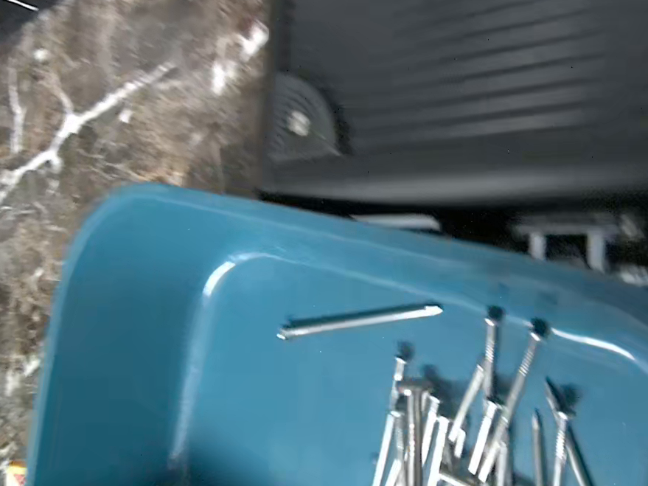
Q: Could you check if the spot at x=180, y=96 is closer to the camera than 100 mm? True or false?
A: False.
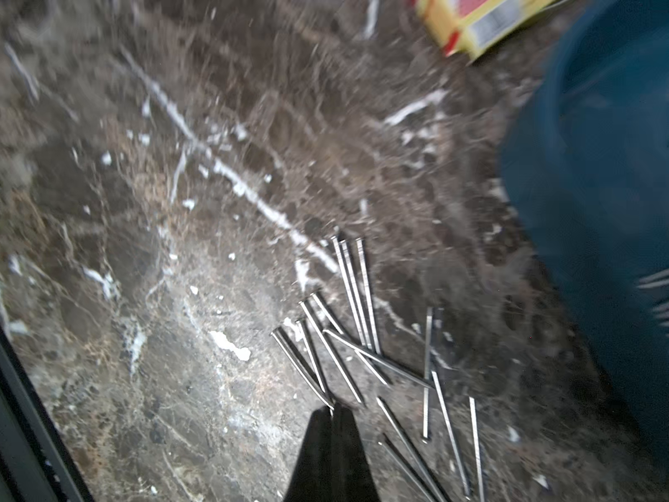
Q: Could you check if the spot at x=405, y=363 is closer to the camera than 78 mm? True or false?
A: False.
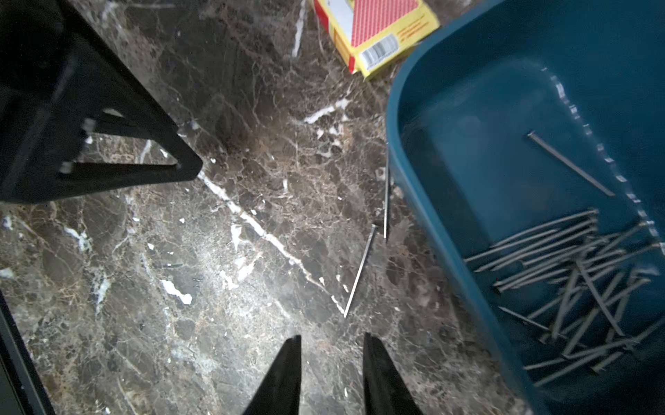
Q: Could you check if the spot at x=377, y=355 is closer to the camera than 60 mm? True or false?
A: False.
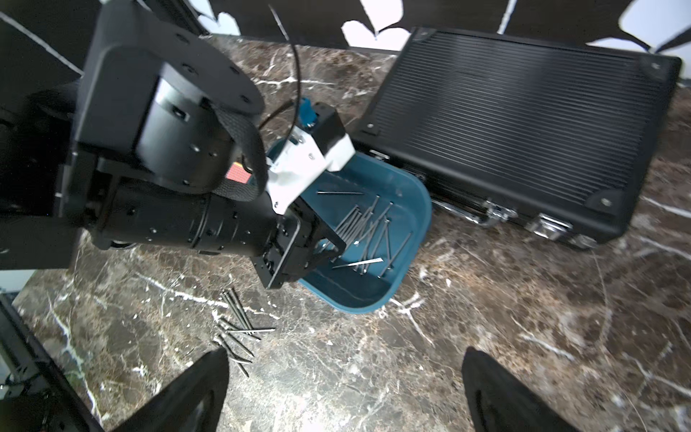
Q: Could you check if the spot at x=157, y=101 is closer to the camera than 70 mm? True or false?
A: False.
